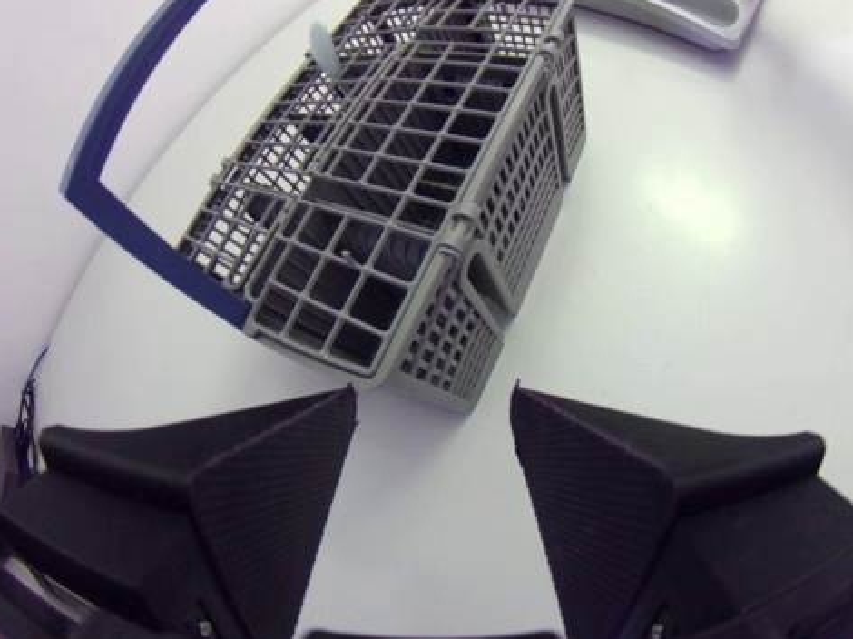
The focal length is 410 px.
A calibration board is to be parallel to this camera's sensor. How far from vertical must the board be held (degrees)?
62

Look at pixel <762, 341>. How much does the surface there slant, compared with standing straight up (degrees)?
90

